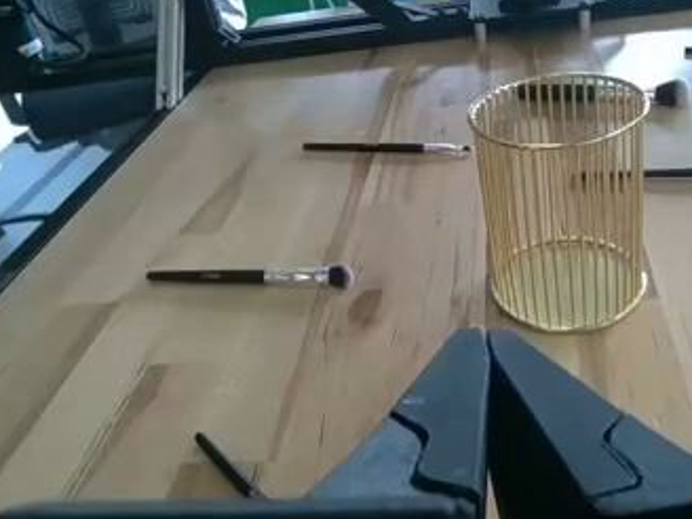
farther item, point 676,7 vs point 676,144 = Point 676,7.
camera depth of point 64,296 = 0.452 m.
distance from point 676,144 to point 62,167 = 0.497 m.
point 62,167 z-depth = 0.618 m.
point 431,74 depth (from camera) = 0.638 m.
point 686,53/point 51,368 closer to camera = Point 51,368.
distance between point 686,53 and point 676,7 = 0.131 m.
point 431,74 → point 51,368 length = 0.412 m.
